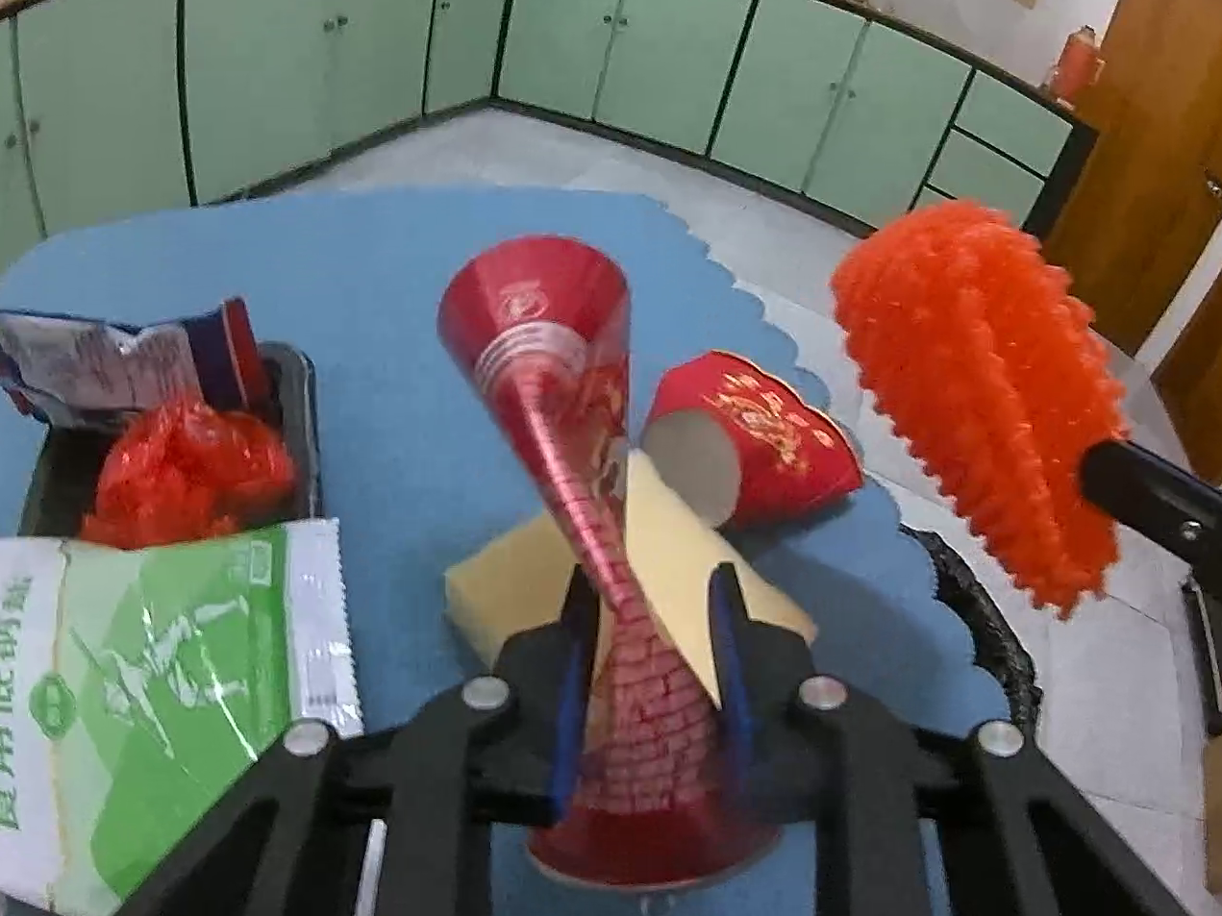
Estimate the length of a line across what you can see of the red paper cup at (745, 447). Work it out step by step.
True size ≈ 8.4 cm
Edges: (668, 371), (809, 511)
Apparent size = √((809 − 668)² + (511 − 371)²) = 199 px
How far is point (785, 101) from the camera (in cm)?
172.8
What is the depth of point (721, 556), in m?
0.190
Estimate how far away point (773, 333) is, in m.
0.339
